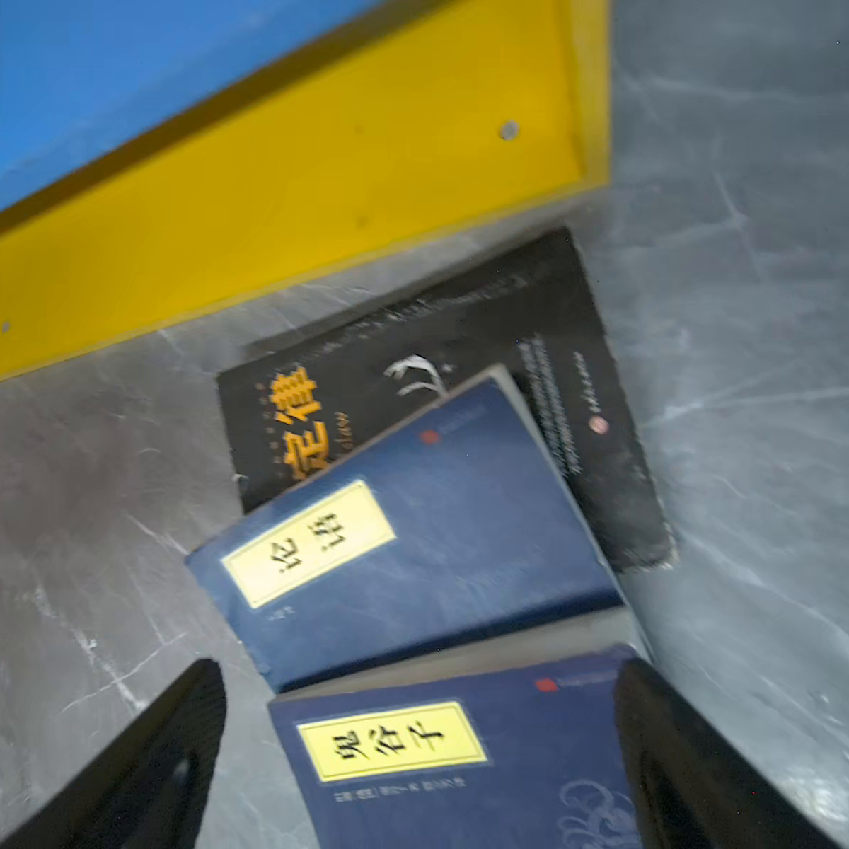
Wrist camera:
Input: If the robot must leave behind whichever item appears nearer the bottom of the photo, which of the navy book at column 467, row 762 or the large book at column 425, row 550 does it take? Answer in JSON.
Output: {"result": "the large book"}
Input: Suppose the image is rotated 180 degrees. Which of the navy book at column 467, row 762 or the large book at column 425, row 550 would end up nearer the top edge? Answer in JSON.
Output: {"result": "the navy book"}
